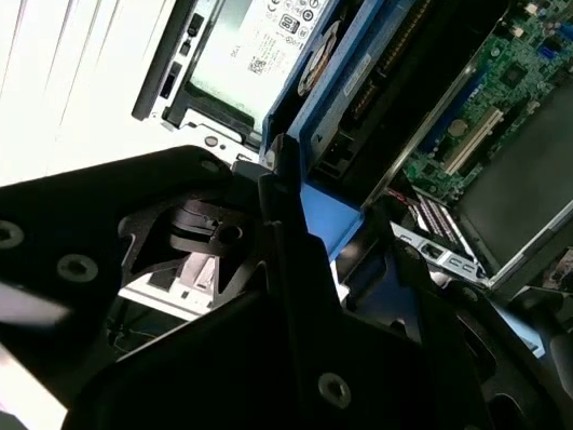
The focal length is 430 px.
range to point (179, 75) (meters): 0.284
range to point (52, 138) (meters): 0.487
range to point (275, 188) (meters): 0.113
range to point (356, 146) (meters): 0.138
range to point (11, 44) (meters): 0.431
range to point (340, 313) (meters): 0.082
